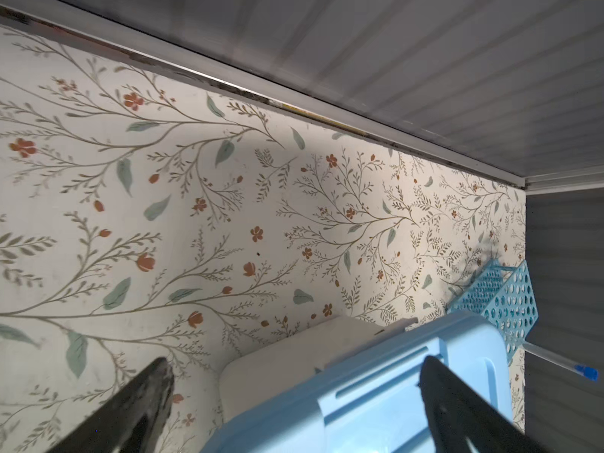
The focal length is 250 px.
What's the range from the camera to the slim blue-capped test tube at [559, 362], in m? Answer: 0.409 m
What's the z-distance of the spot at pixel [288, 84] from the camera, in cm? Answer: 34.8 cm
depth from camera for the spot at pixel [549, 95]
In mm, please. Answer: 343 mm
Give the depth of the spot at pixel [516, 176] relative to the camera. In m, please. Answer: 0.675 m
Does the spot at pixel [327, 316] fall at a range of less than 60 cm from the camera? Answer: yes
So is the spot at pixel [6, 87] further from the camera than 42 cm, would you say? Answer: no
